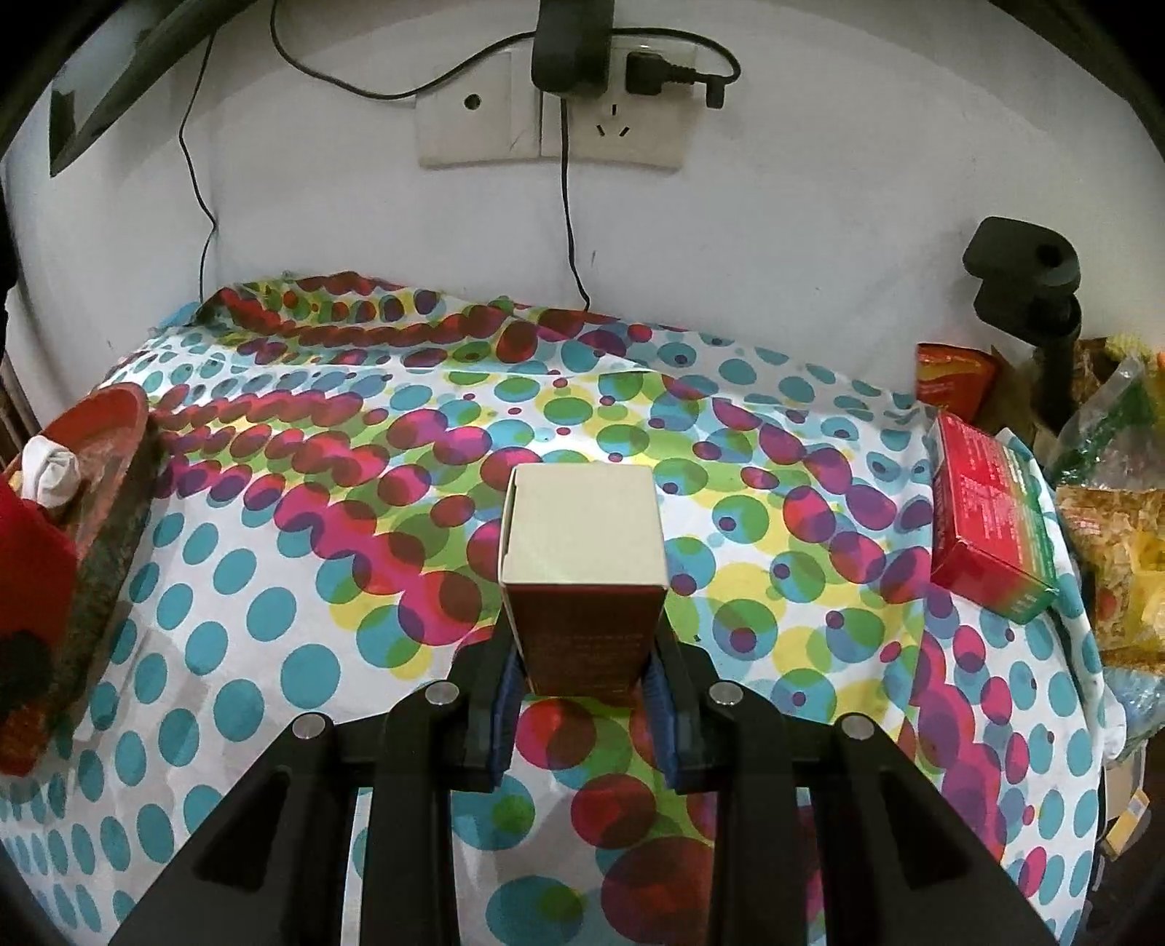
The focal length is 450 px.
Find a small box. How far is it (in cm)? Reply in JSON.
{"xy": [582, 568], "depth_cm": 7.3}
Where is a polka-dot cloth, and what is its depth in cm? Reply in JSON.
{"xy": [801, 655], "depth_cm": 13.5}
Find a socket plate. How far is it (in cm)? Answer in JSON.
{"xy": [547, 123], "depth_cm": 19.4}
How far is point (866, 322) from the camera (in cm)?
24.0
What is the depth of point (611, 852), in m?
0.093
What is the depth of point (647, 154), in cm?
20.0
